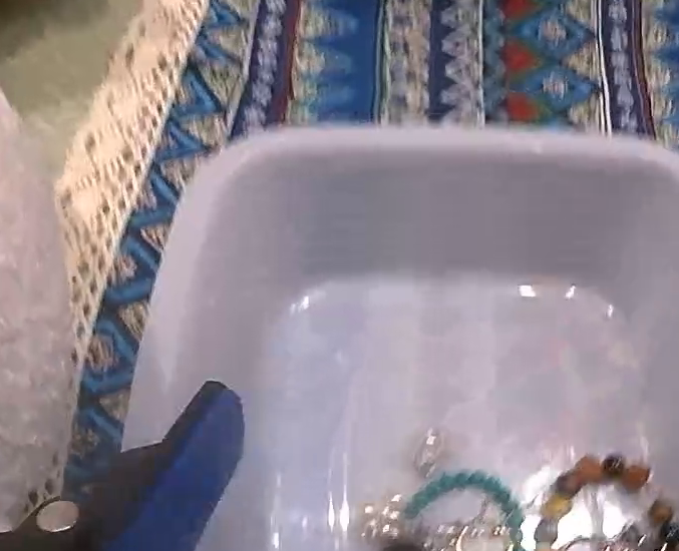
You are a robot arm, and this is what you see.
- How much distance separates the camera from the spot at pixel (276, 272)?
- ~26.0cm
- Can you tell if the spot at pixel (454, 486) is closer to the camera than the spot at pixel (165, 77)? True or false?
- True
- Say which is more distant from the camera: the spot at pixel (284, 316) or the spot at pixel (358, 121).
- The spot at pixel (358, 121)
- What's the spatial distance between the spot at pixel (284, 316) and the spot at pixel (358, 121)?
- ~11.8cm
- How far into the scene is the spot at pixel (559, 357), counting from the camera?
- ~24.9cm
